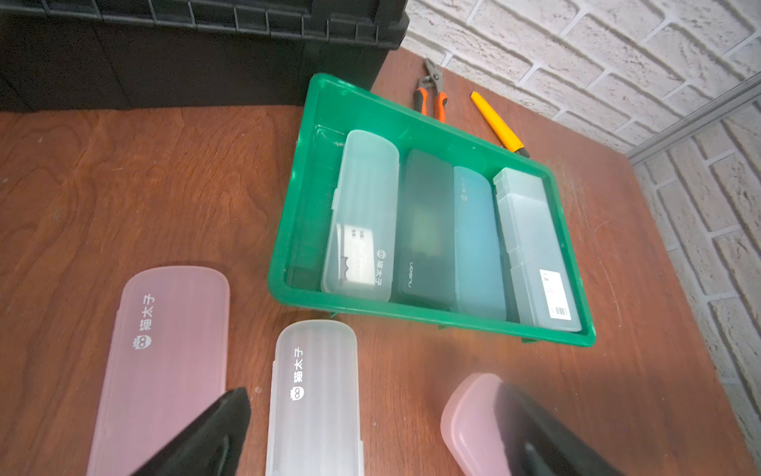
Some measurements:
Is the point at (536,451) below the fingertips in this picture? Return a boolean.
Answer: True
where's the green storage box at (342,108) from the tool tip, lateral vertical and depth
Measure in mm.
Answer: left by 40, up by 81, forward by 303
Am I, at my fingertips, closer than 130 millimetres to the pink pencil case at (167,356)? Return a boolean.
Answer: False
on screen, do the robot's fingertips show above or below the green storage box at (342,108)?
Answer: Below
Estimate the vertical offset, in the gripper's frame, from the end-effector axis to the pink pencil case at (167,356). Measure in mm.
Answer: down by 73
